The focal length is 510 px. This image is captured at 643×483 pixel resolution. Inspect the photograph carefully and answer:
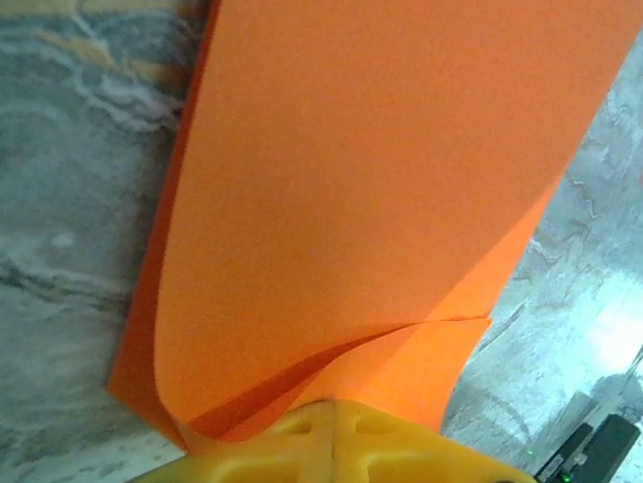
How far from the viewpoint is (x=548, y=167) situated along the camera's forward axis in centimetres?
11.6

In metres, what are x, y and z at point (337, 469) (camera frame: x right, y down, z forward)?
(0.002, 0.029, 0.066)

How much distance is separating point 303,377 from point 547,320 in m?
0.134

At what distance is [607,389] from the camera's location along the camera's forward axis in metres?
0.477

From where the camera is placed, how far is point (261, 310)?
6.6 centimetres

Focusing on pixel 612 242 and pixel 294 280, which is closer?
pixel 294 280

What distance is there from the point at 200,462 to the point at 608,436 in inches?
24.86

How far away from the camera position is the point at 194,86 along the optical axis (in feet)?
0.152

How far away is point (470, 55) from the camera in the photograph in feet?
0.244

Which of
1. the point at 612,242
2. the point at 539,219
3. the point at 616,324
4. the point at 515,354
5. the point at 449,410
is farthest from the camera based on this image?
the point at 616,324

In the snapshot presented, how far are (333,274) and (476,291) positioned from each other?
5.4cm

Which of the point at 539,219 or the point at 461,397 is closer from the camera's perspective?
the point at 539,219

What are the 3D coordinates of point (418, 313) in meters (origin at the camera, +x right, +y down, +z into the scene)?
(0.019, 0.014, 0.101)

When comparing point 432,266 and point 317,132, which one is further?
point 432,266

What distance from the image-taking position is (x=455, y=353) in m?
0.124

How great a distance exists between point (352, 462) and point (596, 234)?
5.84 inches

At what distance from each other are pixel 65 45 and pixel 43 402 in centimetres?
3.4

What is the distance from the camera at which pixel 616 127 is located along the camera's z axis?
5.49 inches

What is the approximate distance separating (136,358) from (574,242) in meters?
0.148

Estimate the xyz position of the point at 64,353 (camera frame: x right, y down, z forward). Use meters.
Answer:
(-0.025, 0.011, 0.049)

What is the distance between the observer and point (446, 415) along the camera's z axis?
15.0cm

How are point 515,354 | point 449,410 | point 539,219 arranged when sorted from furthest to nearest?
point 515,354
point 449,410
point 539,219

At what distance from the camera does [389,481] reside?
0.071 meters
